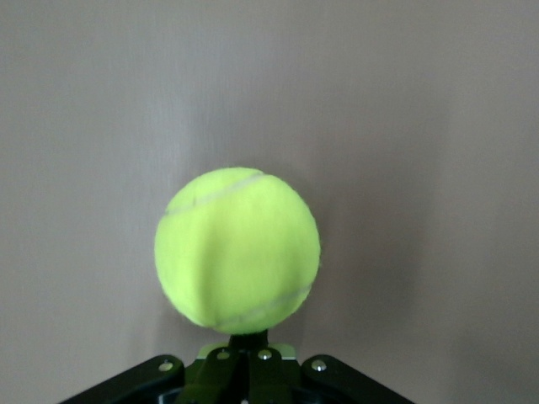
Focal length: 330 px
the tennis ball at (238,243) span across	6.6 cm
distance from camera to the tennis ball at (238,243)	12.2 cm
